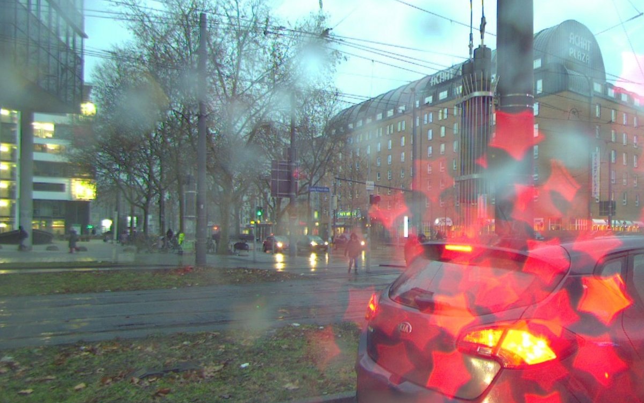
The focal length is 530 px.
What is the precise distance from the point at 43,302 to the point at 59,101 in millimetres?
32369

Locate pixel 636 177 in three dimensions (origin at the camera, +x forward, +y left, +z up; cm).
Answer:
(7435, -4676, 353)

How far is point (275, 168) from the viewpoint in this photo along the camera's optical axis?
38937 millimetres

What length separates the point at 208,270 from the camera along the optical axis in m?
19.1

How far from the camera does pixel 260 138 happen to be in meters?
37.6

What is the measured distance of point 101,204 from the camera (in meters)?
75.5

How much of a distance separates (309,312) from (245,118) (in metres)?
31.5

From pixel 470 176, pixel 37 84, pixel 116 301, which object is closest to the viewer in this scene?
pixel 470 176

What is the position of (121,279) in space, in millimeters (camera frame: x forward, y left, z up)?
(16507, 5906, -2255)

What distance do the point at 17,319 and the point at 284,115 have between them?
3030 centimetres

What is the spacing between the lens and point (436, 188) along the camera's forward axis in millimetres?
6126

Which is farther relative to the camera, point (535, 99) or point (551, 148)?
point (551, 148)

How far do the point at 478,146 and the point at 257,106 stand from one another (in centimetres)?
3057

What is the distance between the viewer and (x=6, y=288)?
1434cm

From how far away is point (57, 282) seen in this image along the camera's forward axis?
15625mm

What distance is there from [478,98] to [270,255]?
33437 mm

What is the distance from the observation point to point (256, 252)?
1453 inches

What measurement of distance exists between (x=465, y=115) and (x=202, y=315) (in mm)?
6181

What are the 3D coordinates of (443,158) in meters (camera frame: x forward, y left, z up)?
(6.23, -1.46, 0.49)

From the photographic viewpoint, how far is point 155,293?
1336 cm

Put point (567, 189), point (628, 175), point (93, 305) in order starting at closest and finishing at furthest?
point (93, 305)
point (567, 189)
point (628, 175)

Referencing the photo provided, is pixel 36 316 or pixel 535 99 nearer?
pixel 535 99

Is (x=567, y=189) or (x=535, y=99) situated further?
(x=567, y=189)
